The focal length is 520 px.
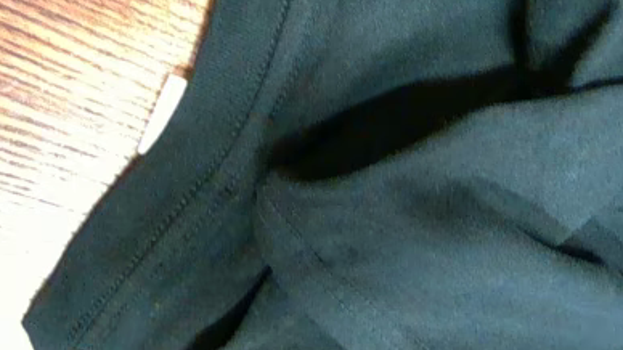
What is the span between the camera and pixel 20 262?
0.171 meters

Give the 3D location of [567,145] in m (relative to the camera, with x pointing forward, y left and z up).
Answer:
(0.138, -0.070, 0.008)

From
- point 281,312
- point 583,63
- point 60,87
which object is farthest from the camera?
point 281,312

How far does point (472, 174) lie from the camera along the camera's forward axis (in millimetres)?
146

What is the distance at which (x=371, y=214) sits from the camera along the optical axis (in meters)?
0.152

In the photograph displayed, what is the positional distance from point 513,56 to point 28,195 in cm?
15.2

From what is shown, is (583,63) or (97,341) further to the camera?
(97,341)

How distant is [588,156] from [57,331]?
0.587 ft

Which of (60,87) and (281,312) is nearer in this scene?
(60,87)

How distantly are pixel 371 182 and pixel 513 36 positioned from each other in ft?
0.200

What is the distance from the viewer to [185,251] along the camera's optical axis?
0.174 m

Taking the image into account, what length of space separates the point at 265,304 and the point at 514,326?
87 mm

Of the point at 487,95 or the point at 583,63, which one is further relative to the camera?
the point at 487,95

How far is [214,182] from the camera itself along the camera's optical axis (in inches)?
6.52

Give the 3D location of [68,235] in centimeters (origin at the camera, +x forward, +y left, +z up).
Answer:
(16.9, 7.6, -1.9)

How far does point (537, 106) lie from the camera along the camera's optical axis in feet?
0.431

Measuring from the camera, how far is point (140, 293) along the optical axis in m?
0.179

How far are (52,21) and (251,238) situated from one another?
8.3 cm

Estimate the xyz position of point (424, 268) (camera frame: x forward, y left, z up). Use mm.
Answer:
(155, -35, -29)

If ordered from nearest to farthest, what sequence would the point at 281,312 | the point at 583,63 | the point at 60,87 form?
the point at 583,63 < the point at 60,87 < the point at 281,312

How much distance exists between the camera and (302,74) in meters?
0.155

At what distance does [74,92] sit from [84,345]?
8.9 centimetres

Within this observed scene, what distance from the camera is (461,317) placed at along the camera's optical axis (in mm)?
172
